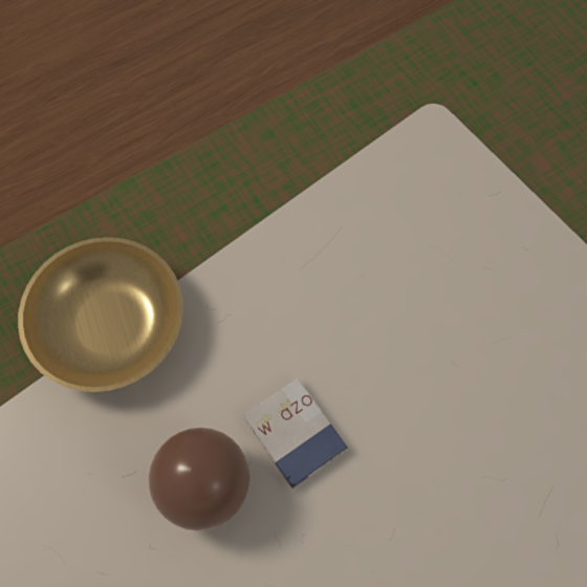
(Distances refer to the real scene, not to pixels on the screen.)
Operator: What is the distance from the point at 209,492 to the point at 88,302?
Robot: 16.9 cm
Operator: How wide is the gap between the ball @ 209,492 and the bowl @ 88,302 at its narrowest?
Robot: 4.4 cm
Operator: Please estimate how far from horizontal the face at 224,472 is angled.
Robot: 35 deg
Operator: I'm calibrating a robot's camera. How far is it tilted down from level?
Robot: 69 deg
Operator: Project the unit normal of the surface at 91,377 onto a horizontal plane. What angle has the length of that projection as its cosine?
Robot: 44 deg
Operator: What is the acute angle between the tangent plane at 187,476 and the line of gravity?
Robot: 81 deg
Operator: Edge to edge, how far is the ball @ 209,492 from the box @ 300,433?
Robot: 1.9 cm
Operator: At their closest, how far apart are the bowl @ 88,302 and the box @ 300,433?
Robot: 6.1 cm
